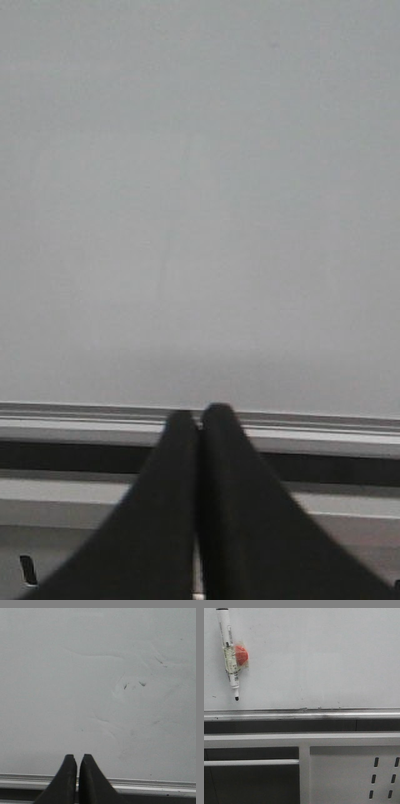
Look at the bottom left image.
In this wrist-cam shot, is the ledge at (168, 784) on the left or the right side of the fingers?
The ledge at (168, 784) is positioned to the gripper's right.
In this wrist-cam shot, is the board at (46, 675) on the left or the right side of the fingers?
The board at (46, 675) is positioned to the gripper's left.
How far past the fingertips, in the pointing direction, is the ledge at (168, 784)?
The gripper's remaining advance to be level with the ledge at (168, 784) is 11.2 centimetres.
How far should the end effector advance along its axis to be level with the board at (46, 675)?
Looking down the gripper's axis, the fingertips are behind the board at (46, 675) by 13.0 centimetres.
